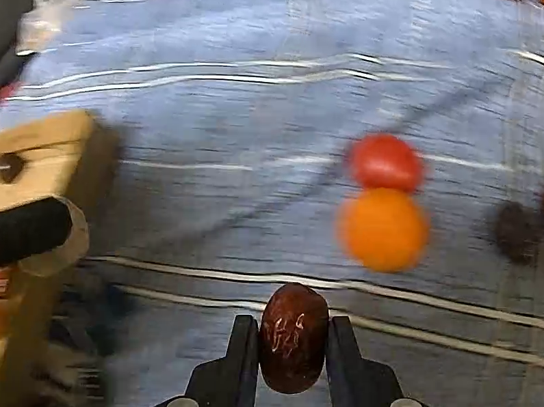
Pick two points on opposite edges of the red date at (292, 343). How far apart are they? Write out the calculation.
True span ≈ 3.2 cm
Edges: (287, 394), (298, 283)
Span in pixels = √((298 − 287)² + (394 − 283)²) = 112 px
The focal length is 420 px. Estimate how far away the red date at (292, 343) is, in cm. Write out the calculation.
Distance from the camera = focal length × true span / span in pixels = 420 × 3.2 / 112 = 12.0 cm
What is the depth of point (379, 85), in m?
0.22
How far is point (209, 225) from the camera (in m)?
0.21
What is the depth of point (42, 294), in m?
0.21
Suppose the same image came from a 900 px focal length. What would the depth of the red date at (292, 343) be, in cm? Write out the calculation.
Distance from the camera = focal length × true span / span in pixels = 900 × 3.2 / 112 = 25.7 cm
